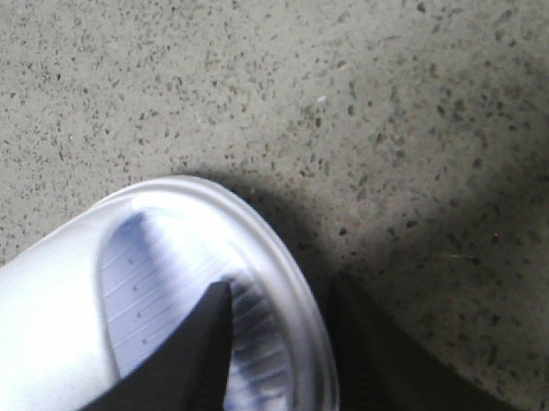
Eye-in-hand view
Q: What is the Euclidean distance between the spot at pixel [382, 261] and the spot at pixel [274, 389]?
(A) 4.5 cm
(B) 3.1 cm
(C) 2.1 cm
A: (A)
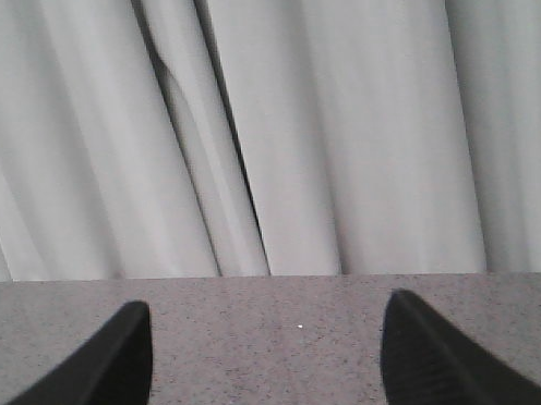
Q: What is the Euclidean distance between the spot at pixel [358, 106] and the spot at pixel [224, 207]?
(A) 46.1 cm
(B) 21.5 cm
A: (B)
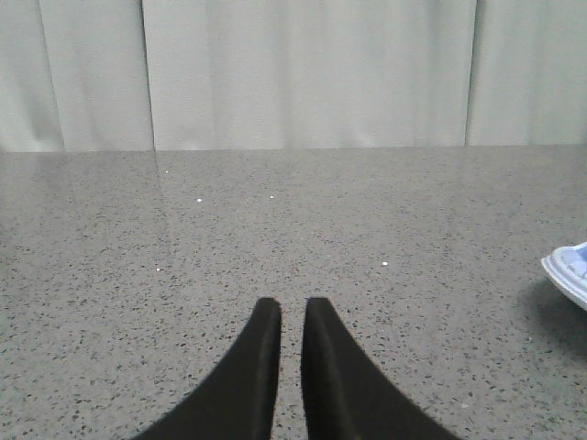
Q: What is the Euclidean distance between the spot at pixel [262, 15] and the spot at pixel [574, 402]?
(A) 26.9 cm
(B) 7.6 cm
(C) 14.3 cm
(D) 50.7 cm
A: (D)
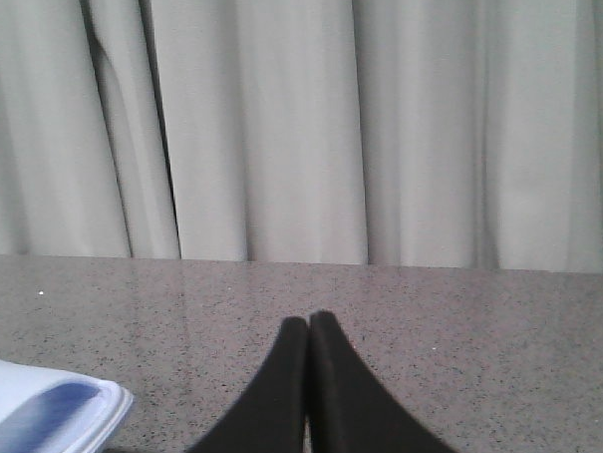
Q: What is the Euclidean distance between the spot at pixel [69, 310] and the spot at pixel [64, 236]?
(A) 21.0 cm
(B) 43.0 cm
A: (A)
